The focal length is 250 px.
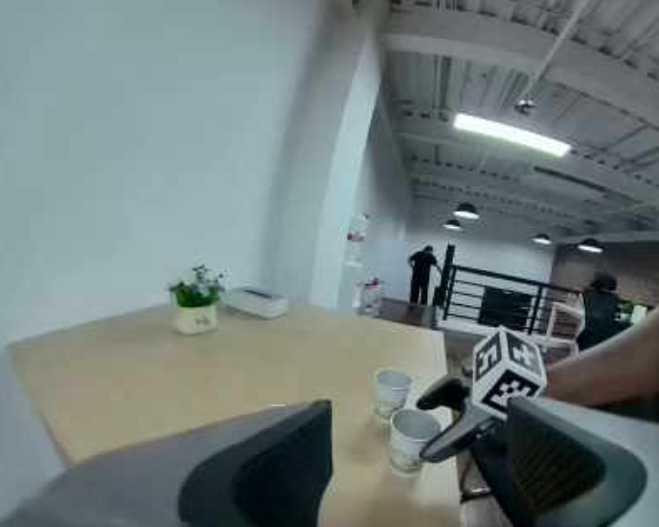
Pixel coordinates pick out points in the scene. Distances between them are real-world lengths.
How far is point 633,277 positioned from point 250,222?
5513 mm

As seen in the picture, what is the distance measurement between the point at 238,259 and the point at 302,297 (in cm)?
40.6

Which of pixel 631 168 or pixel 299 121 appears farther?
pixel 631 168

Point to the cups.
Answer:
(415,438)

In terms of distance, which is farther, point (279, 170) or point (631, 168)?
point (631, 168)

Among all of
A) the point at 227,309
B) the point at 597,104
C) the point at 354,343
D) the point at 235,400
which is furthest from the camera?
the point at 597,104

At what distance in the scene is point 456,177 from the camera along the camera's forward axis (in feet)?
12.35

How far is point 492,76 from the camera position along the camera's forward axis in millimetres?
1724

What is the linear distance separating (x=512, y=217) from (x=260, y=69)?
174.77 inches

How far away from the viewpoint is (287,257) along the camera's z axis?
146.8cm

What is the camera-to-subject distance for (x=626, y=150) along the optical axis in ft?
4.83

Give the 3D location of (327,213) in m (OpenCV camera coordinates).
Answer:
(-0.014, -0.271, 1.409)

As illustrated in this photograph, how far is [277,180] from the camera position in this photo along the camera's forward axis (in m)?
1.35

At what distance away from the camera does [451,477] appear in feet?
0.92

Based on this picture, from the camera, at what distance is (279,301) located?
3.128ft

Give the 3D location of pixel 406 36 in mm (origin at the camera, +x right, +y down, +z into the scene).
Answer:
(413, -1585, 1361)

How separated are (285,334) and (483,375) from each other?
638 millimetres

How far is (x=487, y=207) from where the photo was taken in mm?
3859
